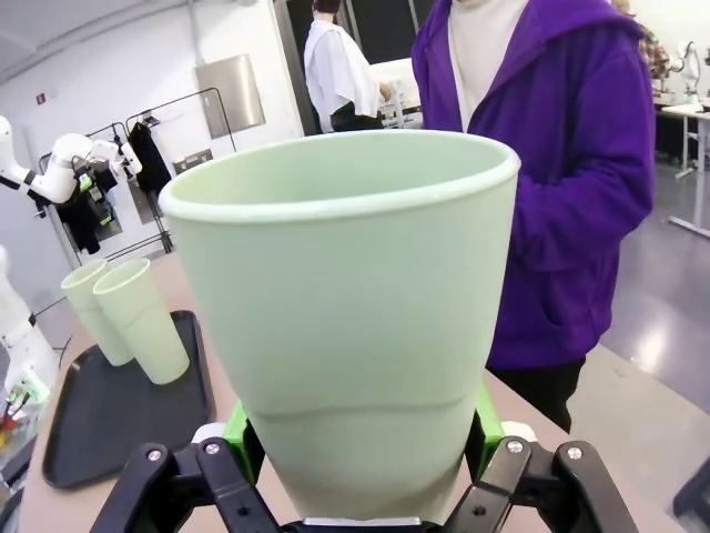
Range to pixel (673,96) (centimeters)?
304.5
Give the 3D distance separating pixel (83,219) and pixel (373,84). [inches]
121.1
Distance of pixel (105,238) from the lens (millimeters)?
3565
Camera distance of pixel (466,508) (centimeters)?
7.6
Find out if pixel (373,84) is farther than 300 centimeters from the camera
No.
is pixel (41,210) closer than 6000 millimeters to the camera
Yes.
